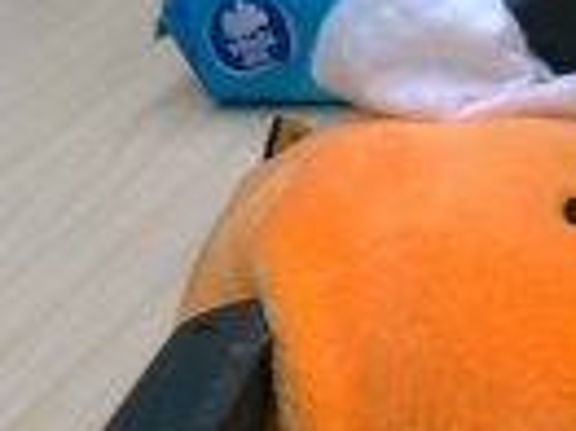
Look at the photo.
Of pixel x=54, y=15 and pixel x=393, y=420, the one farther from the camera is pixel x=54, y=15.
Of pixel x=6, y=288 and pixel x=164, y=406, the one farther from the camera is pixel x=6, y=288.
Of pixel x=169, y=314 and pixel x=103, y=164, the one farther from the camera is pixel x=103, y=164.
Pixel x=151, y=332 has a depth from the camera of 0.28 meters.
